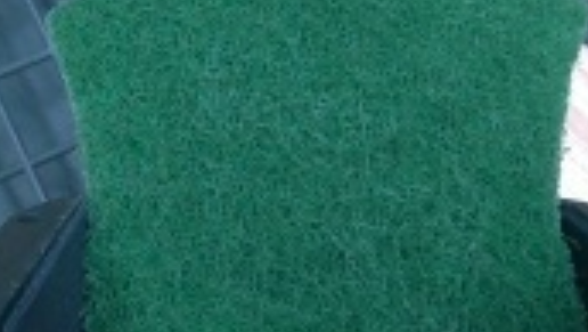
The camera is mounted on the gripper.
**Tell me the distance from the viewpoint to the spot at pixel x=169, y=196.
A) 14.4 centimeters B) 9.0 centimeters**
B

**How far is the spot at pixel x=223, y=196 from where the picture was taken?
A) 14.1 centimeters B) 8.9 centimeters**
B

**Say whether the spot at pixel x=275, y=193 is located less than 20 centimeters from the camera that shot this.
A) No B) Yes**
B

**Give me the depth of the spot at pixel x=432, y=261.
A) 35.3 centimeters B) 13.8 centimeters C) 22.1 centimeters D) 8.7 centimeters**
D

**How far off is the spot at pixel x=562, y=244 from whoever took this picture?
A) 5.8 centimeters B) 9.2 centimeters**
B

**Find the distance between the spot at pixel x=408, y=145 and the camera.
A) 18.7 centimeters B) 13.1 centimeters C) 26.8 centimeters D) 9.2 centimeters**
D

